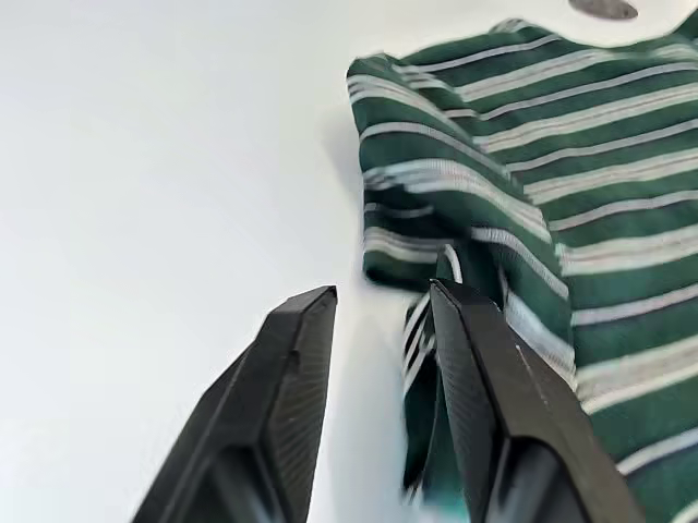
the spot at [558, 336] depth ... 13 centimeters
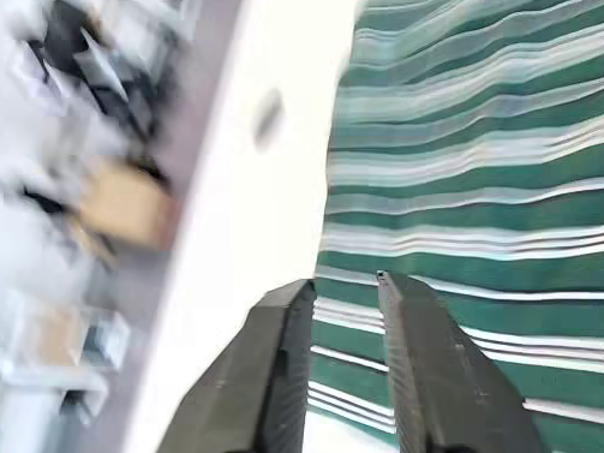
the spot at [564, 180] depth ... 15 centimeters
